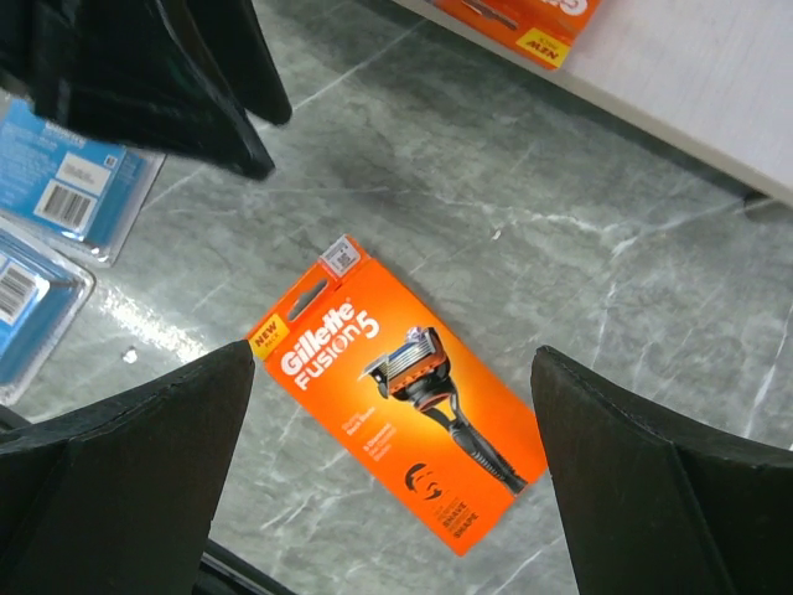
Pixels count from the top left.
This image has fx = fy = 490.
- Reading the image from its top edge downward, does the orange pack at pixel (376,366) come before the blue pack at pixel (78,186)?
- no
- If motion from the blue pack at pixel (78,186)'s position to the orange pack at pixel (376,366)'s position continued one more equal step, would it end up to the right or left of the orange pack at pixel (376,366)?
- right
- To push the blue pack at pixel (78,186) away from the orange pack at pixel (376,366), should I put my hand on the left or right side of the blue pack at pixel (78,186), as seen from the camera?
- right
